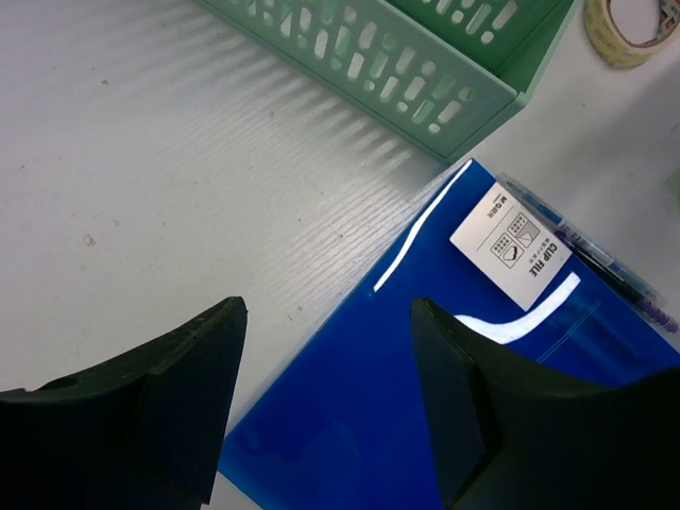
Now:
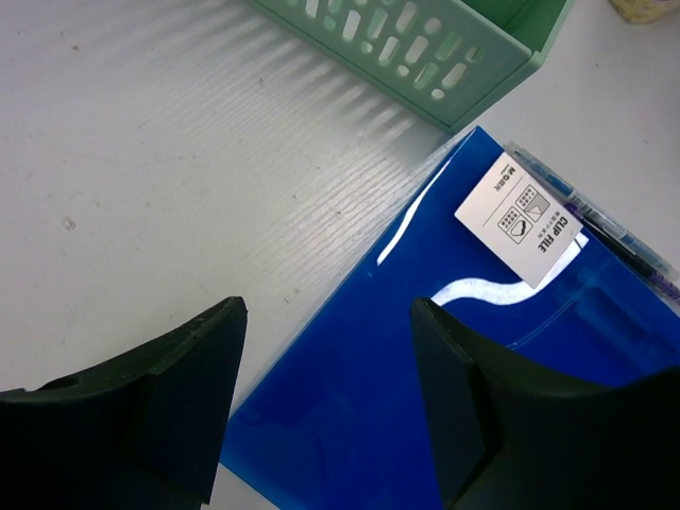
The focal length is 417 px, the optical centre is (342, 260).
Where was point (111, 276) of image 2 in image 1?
[125, 290]
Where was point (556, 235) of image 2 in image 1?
[546, 260]
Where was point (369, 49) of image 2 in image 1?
[371, 87]
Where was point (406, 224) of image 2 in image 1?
[406, 248]
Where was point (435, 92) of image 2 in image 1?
[431, 127]
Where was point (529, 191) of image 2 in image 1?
[520, 219]
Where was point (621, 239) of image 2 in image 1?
[609, 266]
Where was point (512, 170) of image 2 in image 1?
[504, 199]
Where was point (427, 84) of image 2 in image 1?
[425, 119]
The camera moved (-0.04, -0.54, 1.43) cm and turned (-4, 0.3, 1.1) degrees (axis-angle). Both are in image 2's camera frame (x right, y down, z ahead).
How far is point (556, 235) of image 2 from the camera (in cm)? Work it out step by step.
In image 1: (546, 260)
Lens distortion: small
Without the rotation = (546, 260) rotated by (4, -0.3, -1.1) degrees = (544, 227)
Shift in x = 544 - 556 = -12 px
Pixels from centre = 544 - 342 = 202 px
Depth = (focal length * move right - pixels from centre * move ahead) / shift = (417 * (-0.04) - 202 * 1.43) / (-12) = (-16.68 - 288.86) / (-12) = -305.54 / (-12) = 25.5 cm
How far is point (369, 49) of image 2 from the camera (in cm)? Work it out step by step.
In image 1: (371, 87)
Lens distortion: small
Without the rotation = (371, 87) rotated by (4, -0.3, -1.1) degrees = (366, 51)
Shift in x = 366 - 369 = -3 px, too small to triangulate
Depth ≈ 23.2 cm
